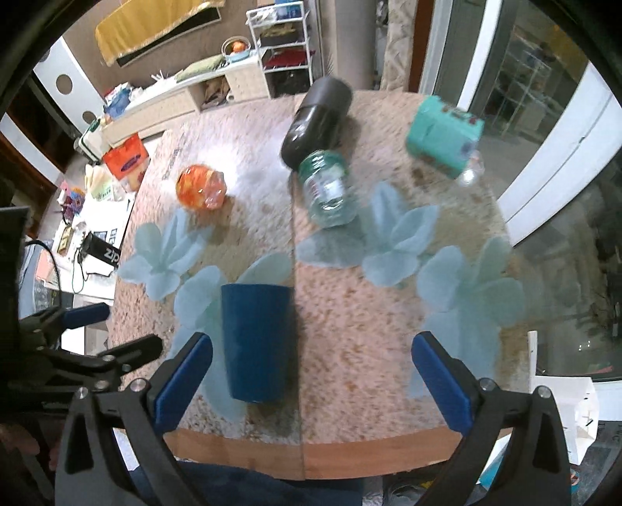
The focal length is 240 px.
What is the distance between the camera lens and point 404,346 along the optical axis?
246mm

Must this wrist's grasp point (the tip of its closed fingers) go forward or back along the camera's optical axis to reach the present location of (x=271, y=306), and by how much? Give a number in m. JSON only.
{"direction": "forward", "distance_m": 0.087}

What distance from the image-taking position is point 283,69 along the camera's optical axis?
3.776ft

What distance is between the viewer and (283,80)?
1309mm

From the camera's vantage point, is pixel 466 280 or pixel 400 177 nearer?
pixel 466 280

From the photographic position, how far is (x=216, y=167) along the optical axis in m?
0.36

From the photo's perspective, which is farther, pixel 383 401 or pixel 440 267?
pixel 440 267

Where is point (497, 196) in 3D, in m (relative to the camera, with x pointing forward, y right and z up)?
(1.123, 1.159, 0.434)

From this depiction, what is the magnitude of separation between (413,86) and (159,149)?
1.49m

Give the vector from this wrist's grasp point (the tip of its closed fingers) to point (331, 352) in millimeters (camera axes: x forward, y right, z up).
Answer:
(123, 18, -59)

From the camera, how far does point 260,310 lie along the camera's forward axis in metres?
0.21

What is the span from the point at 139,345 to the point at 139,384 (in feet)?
0.23

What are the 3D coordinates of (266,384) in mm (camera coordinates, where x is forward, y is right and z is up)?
(203, -44, -112)

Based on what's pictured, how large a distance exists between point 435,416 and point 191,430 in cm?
30.9

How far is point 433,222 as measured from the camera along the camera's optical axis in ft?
0.95

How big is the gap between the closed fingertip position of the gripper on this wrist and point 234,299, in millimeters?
110

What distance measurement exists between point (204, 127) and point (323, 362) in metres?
0.49

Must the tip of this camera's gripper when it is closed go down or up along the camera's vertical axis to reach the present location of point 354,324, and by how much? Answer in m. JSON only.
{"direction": "down", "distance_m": 0.030}

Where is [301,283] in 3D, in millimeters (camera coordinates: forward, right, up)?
(281, -14, -21)

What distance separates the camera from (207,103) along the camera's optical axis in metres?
1.46

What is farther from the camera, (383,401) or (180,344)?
(180,344)

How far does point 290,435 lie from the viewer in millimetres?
224

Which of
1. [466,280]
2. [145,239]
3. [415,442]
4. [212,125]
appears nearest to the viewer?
[415,442]

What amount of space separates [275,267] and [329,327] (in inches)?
3.84

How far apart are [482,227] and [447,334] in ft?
0.55

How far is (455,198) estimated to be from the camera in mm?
298

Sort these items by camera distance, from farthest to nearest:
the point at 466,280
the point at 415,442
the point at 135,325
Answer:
the point at 135,325
the point at 466,280
the point at 415,442
